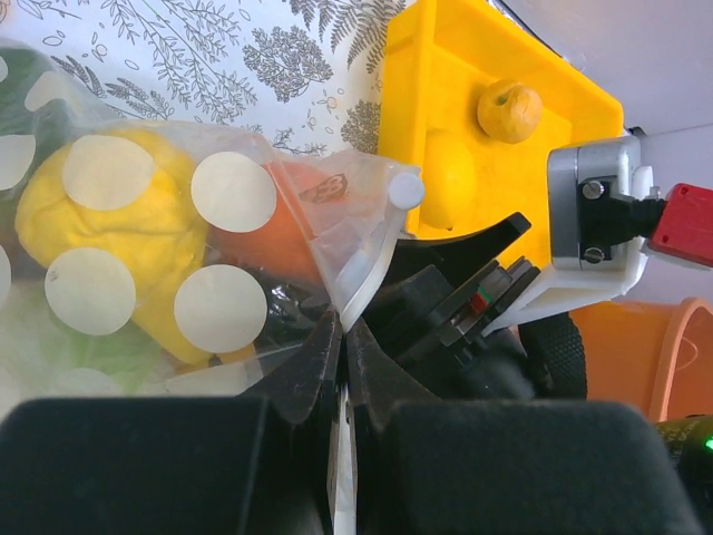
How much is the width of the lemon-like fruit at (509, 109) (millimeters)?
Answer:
63 mm or so.
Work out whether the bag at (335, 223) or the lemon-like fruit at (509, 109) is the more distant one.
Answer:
The lemon-like fruit, I'd say.
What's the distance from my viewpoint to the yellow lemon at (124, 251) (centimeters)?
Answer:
I'd estimate 15.6 cm.
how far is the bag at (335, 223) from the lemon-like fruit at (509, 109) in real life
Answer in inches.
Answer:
I get 13.0 in.
